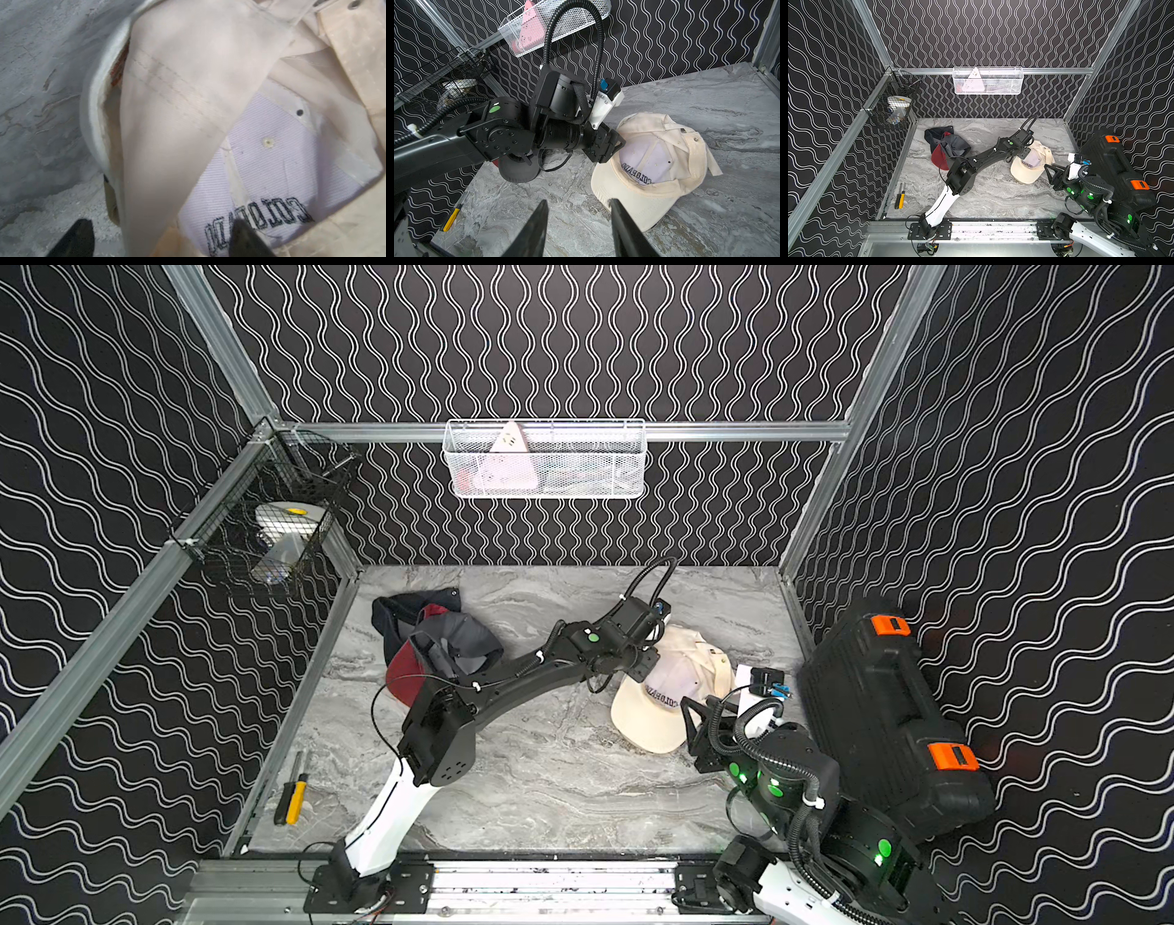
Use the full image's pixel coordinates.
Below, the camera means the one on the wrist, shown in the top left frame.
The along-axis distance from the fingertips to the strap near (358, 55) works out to 0.11 m.
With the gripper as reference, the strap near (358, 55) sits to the right.
